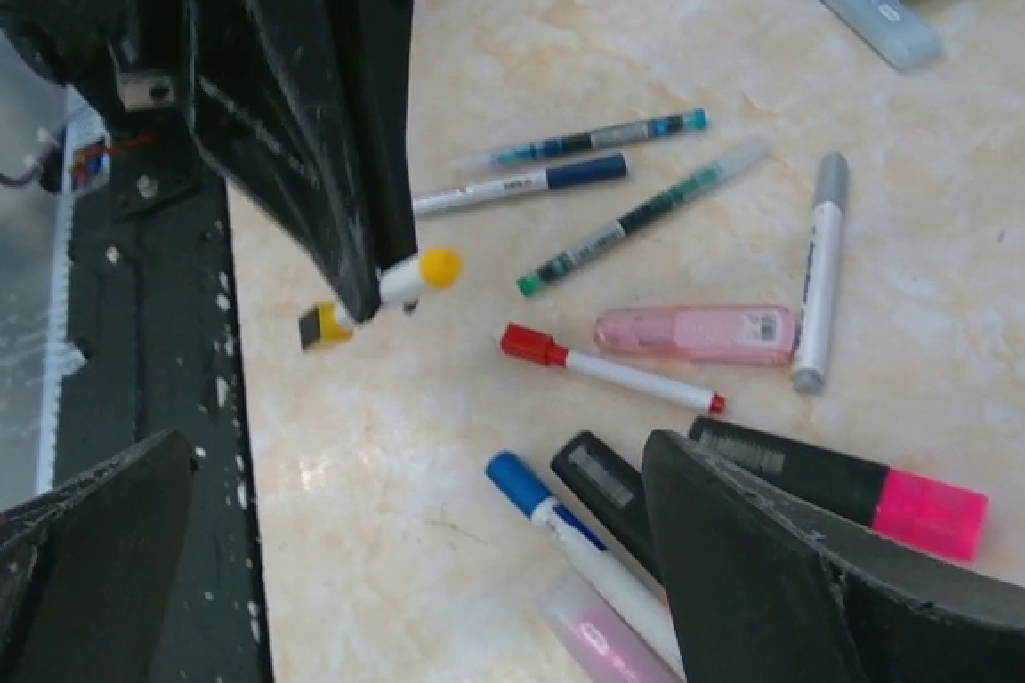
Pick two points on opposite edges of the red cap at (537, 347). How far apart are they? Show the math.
Real size ≈ 3.2 cm
Edge pixels: (502, 336), (566, 356)
Apparent size = √((566 - 502)² + (356 - 336)²) = 67 px
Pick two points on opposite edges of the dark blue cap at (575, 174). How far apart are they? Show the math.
Real size ≈ 4.1 cm
Edge pixels: (547, 180), (625, 164)
Apparent size = √((625 - 547)² + (180 - 164)²) = 80 px
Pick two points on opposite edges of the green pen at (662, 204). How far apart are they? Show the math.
Real size ≈ 14.5 cm
Edge pixels: (522, 290), (767, 141)
Apparent size = √((767 - 522)² + (290 - 141)²) = 287 px
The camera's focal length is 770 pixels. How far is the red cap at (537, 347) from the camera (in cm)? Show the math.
Depth = focal length × real size / apparent size = 770 × 3.2 / 67 = 36.8 cm
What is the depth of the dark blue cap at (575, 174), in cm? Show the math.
Depth = focal length × real size / apparent size = 770 × 4.1 / 80 = 39.5 cm
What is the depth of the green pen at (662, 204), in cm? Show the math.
Depth = focal length × real size / apparent size = 770 × 14.5 / 287 = 38.9 cm
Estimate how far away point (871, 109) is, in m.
0.377
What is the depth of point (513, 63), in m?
0.476
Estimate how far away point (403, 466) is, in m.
0.368
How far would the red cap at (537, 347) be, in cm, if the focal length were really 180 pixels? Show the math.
Depth = focal length × real size / apparent size = 180 × 3.2 / 67 = 8.6 cm
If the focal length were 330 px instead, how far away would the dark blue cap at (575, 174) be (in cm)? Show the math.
Depth = focal length × real size / apparent size = 330 × 4.1 / 80 = 16.9 cm
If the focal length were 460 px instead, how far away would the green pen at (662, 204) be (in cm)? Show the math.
Depth = focal length × real size / apparent size = 460 × 14.5 / 287 = 23.2 cm
